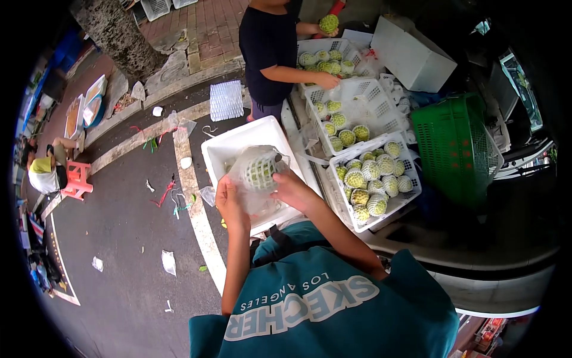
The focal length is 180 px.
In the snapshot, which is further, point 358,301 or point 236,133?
point 236,133

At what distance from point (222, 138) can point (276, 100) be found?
34.2cm

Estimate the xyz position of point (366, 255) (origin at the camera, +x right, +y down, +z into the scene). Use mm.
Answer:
(166, 177, 356)

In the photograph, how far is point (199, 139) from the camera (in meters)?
1.333

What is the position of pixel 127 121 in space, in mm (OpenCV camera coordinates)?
(-1685, -560, 1230)

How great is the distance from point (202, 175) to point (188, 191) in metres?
0.173

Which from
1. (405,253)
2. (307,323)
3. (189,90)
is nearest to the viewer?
(307,323)

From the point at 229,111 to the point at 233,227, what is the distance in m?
1.316

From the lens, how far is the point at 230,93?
1.420 m

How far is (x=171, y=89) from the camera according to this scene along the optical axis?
122.5cm

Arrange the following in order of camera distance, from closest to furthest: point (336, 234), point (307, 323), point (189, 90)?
point (307, 323)
point (336, 234)
point (189, 90)

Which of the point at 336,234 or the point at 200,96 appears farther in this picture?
the point at 200,96

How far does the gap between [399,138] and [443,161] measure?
0.275 meters

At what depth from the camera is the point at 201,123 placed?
1359 millimetres

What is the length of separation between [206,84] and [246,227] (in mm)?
1519

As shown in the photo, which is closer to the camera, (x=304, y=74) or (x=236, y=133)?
(x=304, y=74)

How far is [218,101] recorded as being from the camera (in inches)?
55.03

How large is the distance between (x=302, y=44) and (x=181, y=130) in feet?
3.797

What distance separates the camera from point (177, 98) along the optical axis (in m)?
1.320

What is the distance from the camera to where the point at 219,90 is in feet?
4.630

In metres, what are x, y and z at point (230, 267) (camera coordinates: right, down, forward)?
(-0.121, 0.181, 0.315)

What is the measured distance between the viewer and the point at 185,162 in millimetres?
1262

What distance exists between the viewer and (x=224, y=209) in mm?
330
